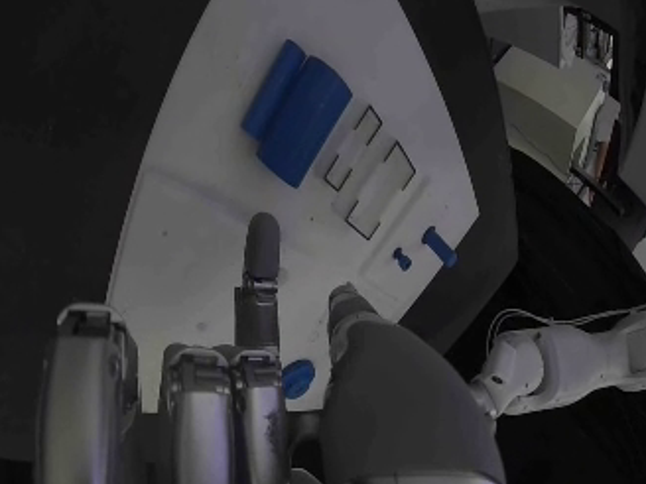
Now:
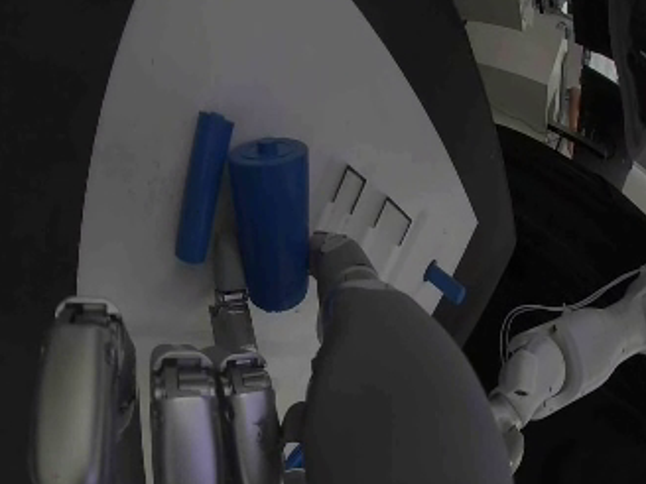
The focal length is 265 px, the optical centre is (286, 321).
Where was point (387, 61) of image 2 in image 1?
[412, 41]
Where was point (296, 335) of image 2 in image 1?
[308, 239]
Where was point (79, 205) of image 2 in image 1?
[172, 64]
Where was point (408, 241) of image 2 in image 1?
[411, 192]
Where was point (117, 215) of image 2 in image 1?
[198, 81]
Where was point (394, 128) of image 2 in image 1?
[411, 94]
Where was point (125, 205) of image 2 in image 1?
[205, 76]
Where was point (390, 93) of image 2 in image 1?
[411, 66]
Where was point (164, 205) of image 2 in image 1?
[233, 86]
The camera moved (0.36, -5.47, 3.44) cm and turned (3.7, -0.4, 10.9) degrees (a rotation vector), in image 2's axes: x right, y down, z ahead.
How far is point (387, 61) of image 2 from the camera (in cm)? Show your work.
Match in image 1: (412, 41)
Lens distortion: too large to triangulate
Depth by eye ≈ 13.0 cm
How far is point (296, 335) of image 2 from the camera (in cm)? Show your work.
Match in image 1: (308, 239)
Lens distortion: too large to triangulate
Depth by eye ≈ 20.1 cm
